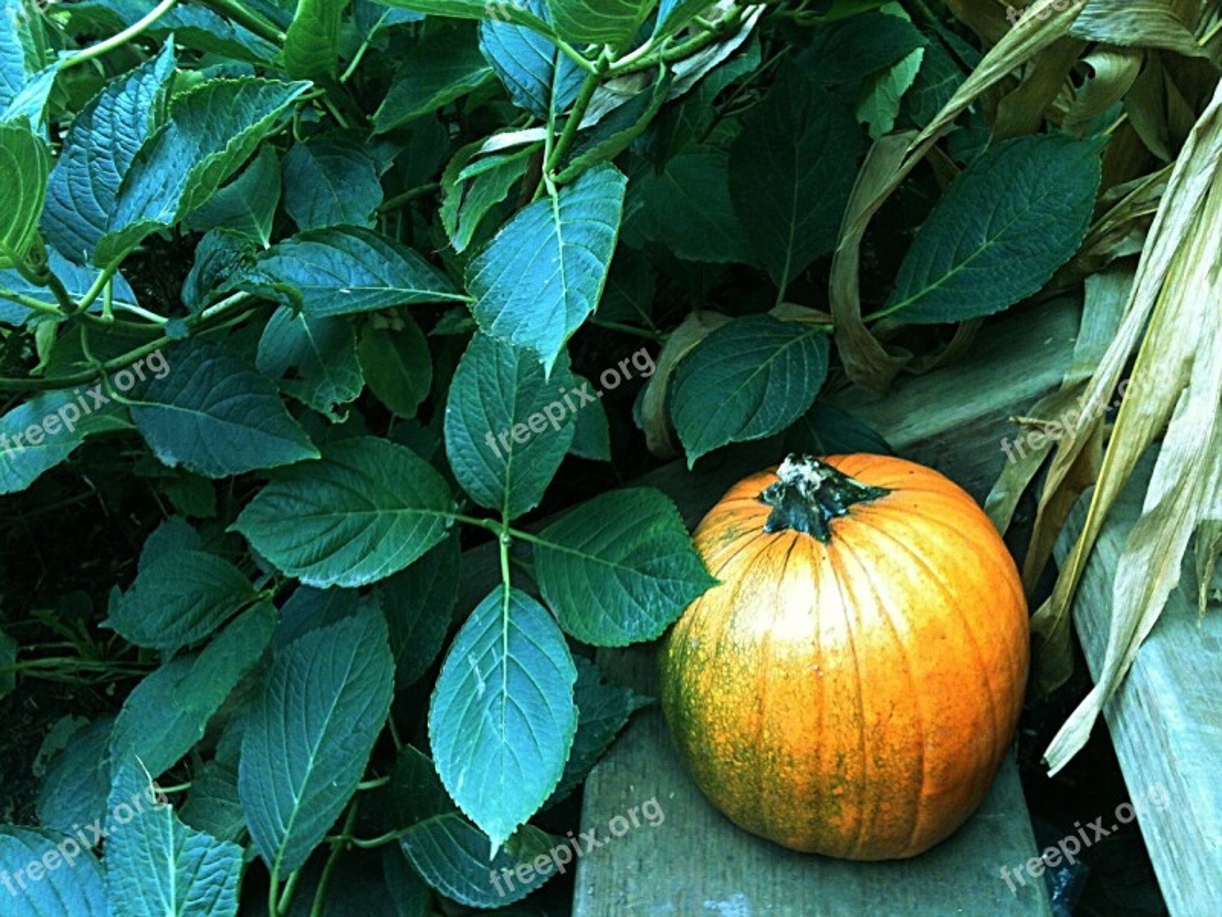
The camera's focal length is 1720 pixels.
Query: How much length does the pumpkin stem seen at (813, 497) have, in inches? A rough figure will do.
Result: 3in.
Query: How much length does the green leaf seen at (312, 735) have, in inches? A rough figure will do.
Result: 6in.
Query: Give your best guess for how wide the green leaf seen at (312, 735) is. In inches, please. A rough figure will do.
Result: 3in.
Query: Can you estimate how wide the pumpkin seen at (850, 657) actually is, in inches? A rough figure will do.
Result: 8in.
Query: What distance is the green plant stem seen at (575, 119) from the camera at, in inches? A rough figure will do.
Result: 34in.
